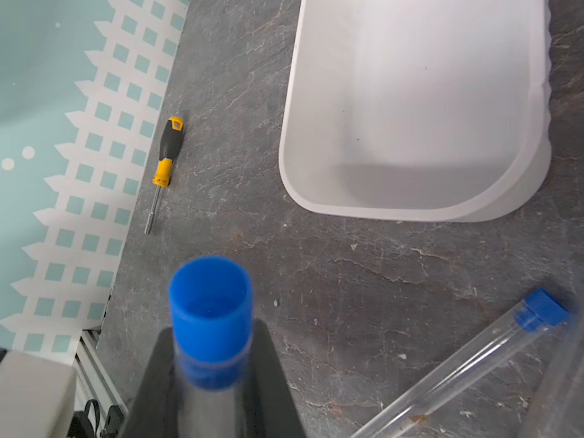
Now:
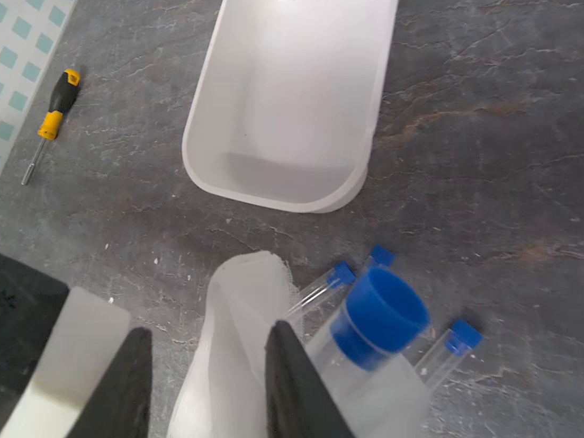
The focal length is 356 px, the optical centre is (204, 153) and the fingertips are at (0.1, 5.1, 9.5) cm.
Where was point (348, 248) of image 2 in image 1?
[544, 268]
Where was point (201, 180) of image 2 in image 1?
[308, 201]
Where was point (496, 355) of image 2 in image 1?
out of view
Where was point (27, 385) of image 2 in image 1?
out of view
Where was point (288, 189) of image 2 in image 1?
[426, 195]
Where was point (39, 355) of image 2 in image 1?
out of view
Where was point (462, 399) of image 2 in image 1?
out of view
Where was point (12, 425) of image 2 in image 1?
out of view
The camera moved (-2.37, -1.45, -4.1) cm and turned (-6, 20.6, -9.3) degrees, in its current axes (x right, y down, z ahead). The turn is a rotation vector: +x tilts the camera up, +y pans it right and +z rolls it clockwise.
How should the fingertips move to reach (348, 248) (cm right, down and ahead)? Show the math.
Same point in image 1: (544, 268)
Lens distortion: small, but non-square pixels can throw off triangulation
Depth by eye ≈ 29.5 cm
Right of the camera ≈ 11.9 cm
Down from the camera ≈ 7.4 cm
Offset = (right, down, depth) - fingertips = (11.9, 7.4, 29.5) - (0.1, 5.1, 9.5) = (11.8, 2.3, 20.0) cm
Between the fingers? no
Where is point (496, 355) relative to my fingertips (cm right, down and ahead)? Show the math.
Same point in image 1: out of view, so can't triangulate
Depth by eye ≈ 23.1 cm
Right of the camera ≈ 19.0 cm
Down from the camera ≈ 12.3 cm
Offset = (right, down, depth) - fingertips = (19.0, 12.3, 23.1) - (0.1, 5.1, 9.5) = (18.9, 7.2, 13.6) cm
Between the fingers? no
